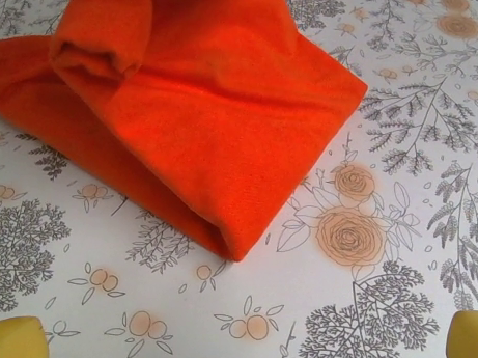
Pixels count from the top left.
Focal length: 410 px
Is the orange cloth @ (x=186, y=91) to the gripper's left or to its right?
left
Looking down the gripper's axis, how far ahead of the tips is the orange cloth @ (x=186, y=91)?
0.160 m
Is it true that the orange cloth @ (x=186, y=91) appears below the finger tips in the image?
no
